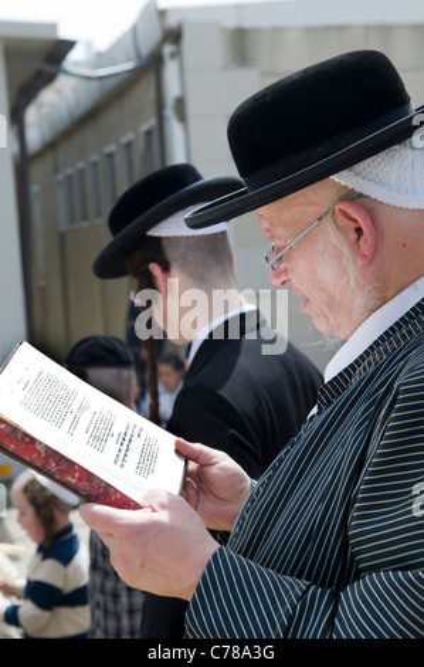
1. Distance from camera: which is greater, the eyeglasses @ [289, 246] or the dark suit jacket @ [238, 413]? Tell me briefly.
Farther: the dark suit jacket
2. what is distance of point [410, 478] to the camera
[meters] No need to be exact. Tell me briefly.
About 1.6 m from the camera.
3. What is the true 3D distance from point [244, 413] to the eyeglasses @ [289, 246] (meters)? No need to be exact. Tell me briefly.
About 0.6 m.
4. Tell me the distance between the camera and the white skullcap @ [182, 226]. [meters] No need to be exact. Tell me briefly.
Its depth is about 2.7 m.
